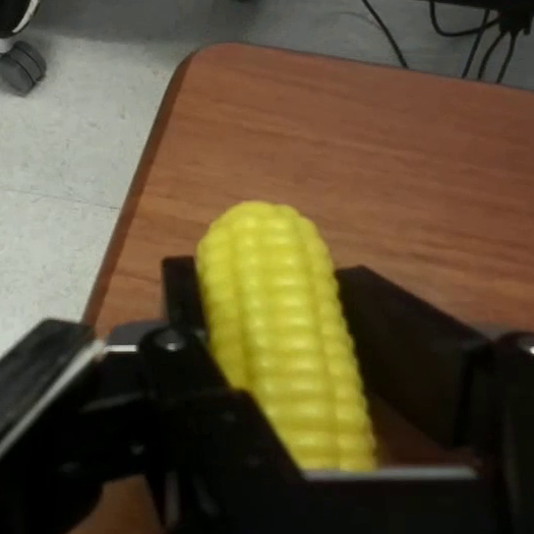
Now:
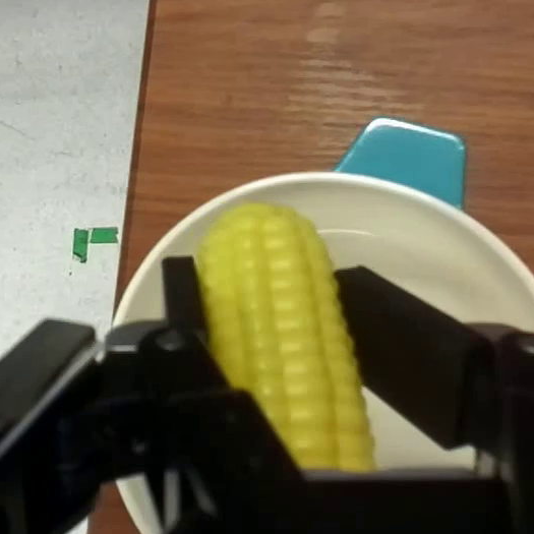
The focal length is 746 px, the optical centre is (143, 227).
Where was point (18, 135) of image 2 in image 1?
out of view
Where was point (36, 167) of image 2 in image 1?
out of view
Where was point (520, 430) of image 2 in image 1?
on the gripper
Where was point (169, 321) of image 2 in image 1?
on the gripper
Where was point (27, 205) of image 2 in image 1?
out of view
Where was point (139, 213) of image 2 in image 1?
out of view
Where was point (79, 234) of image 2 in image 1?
out of view
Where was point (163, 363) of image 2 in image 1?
on the gripper
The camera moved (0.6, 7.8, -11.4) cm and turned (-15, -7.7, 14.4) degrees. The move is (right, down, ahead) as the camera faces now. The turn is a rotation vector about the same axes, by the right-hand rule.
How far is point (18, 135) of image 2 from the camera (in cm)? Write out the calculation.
Same point in image 1: out of view, so can't triangulate
Depth by eye ≈ 116.2 cm
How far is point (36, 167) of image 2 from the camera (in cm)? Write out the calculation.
Same point in image 1: out of view, so can't triangulate
Depth by eye ≈ 114.5 cm
